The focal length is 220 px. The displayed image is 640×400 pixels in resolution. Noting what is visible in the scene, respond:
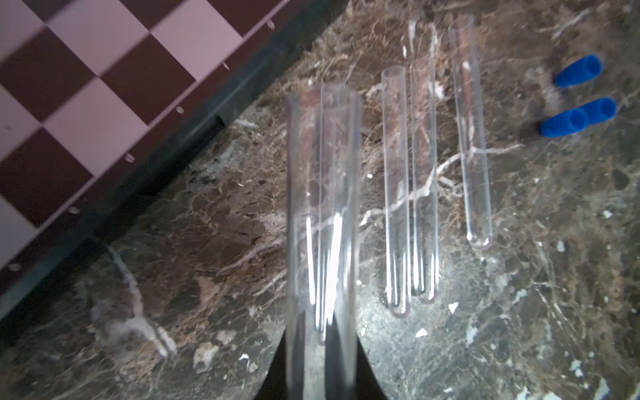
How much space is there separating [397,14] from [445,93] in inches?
2.52

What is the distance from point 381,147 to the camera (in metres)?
0.15

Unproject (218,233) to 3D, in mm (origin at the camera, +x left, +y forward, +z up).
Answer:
(59, 137, -23)

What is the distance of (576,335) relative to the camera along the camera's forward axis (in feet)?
0.55

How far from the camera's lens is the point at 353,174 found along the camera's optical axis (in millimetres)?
151

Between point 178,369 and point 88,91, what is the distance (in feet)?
0.48

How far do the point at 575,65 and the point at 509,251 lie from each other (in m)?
0.14

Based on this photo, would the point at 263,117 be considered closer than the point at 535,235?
Yes

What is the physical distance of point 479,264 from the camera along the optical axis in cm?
16.0

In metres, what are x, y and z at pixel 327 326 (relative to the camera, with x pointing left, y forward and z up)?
(-0.005, 0.081, -0.045)

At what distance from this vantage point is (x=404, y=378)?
0.15m

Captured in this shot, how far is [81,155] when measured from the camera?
10.4cm

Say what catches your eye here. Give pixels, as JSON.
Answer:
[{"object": "clear test tube", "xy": [322, 193]}]

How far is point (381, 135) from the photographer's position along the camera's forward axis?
0.15 meters

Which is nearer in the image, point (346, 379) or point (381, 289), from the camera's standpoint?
point (346, 379)

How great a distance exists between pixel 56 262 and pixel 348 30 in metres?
0.20

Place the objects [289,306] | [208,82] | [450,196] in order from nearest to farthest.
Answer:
[208,82] → [289,306] → [450,196]

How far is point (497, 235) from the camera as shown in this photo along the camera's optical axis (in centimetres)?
16.4
